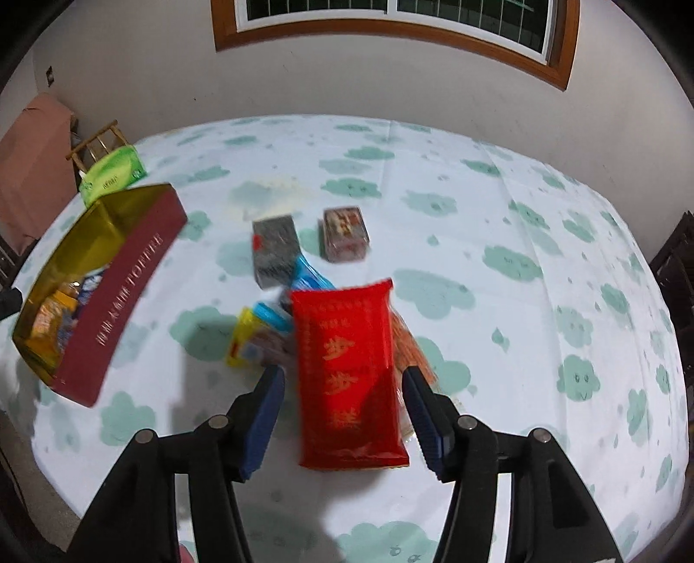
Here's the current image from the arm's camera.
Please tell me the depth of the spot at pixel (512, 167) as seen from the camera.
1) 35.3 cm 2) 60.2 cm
1
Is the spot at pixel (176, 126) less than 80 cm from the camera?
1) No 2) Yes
1
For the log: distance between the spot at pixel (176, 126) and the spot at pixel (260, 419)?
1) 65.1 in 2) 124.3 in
1
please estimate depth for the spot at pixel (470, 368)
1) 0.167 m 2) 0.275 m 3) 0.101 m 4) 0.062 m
1
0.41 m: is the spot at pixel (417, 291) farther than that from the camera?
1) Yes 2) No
2
